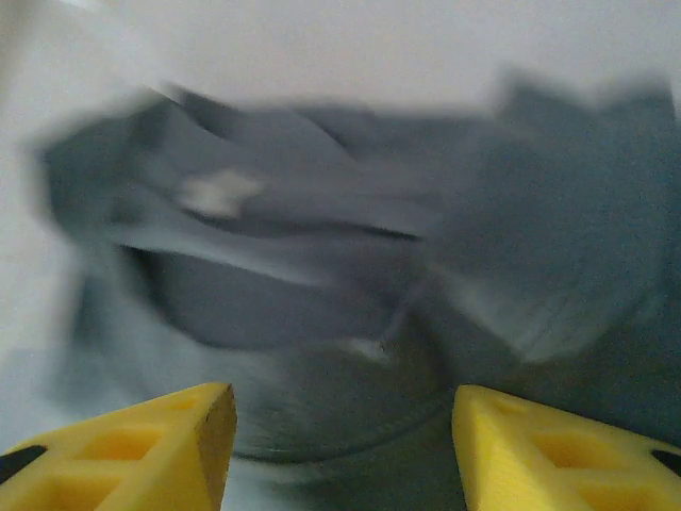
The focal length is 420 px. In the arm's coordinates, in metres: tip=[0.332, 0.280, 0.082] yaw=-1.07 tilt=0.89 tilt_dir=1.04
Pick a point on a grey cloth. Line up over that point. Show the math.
Grey cloth: pixel (372, 263)
Going straight down, the gripper lands at: (437, 393)
Offset right in the image ≈ -0.010 m
Offset up in the image ≈ 0.041 m
Image right, in the arm's axes = (cos(yaw), sin(yaw)) = (cos(-1.07), sin(-1.07)) = (0.480, -0.877)
Image up, in the arm's axes = (-sin(yaw), cos(yaw)) = (0.877, 0.480)
Move = offset right × image right + offset up × image up = -0.010 × (0.480, -0.877) + 0.041 × (0.877, 0.480) = (0.031, 0.028) m
Goal = tip + move = (0.332, 0.280) + (0.031, 0.028) = (0.363, 0.308) m
Length of the move = √(0.031² + 0.028²) = 0.042 m
Lined up before the move (within 0.02 m)? 0.042 ≥ 0.02, so no
